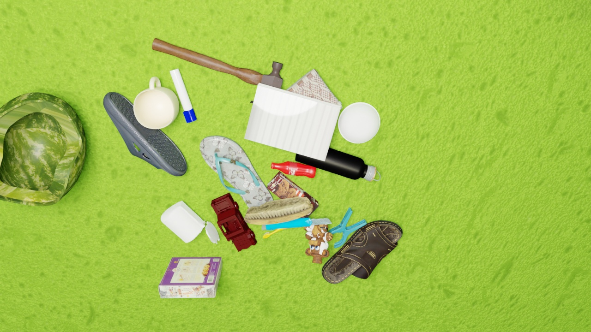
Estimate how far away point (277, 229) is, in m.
1.193
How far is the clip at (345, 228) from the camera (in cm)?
120.5
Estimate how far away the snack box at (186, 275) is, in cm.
117.3
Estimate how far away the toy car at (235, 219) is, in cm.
116.8
